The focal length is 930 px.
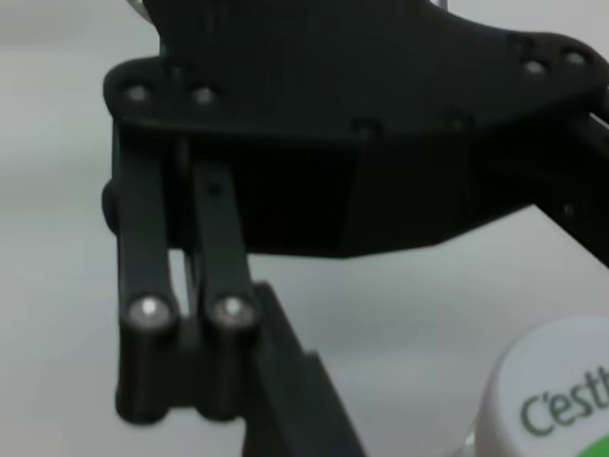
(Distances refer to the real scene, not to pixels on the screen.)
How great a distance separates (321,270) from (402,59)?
0.27 metres

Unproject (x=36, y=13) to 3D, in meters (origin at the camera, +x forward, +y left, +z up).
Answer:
(0.650, 0.190, 0.153)

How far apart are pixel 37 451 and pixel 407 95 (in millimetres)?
256

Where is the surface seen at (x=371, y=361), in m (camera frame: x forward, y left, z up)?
(0.405, -0.029, -0.057)

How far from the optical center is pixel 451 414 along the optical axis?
1.260ft

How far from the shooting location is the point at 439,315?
0.43 m

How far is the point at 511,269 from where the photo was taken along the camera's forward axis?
45.1 cm

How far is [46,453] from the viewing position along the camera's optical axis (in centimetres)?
36.7

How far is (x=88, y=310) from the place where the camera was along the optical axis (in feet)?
1.40

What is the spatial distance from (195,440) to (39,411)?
6.7 centimetres

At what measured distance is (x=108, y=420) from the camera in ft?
1.24

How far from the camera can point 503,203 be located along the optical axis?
0.19 meters

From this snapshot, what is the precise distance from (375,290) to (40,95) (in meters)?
0.26

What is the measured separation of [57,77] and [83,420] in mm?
277

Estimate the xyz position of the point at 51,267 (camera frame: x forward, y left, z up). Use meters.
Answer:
(0.449, 0.123, -0.019)

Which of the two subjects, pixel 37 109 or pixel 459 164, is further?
pixel 37 109

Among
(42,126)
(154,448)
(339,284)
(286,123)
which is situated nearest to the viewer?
(286,123)

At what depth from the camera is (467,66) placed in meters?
0.18

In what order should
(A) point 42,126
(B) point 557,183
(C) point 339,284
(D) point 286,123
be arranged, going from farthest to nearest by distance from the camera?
(A) point 42,126 → (C) point 339,284 → (B) point 557,183 → (D) point 286,123

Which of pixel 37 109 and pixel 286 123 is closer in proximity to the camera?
pixel 286 123

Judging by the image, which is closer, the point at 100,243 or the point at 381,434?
the point at 381,434

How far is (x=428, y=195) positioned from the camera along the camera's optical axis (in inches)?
6.93

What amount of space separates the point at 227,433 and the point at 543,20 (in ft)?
1.33
